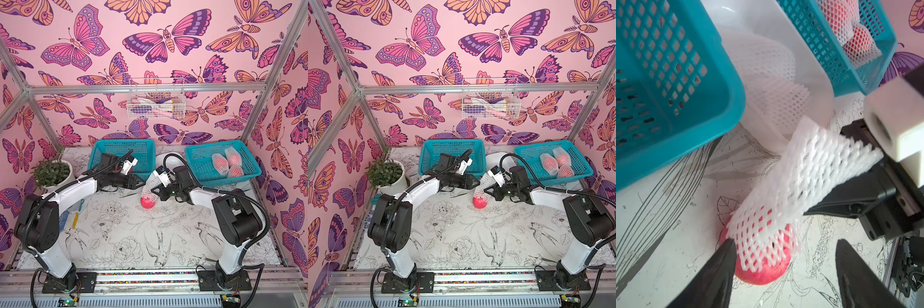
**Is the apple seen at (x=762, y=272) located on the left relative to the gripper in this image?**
Yes.

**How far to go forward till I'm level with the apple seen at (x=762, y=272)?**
30 millimeters.

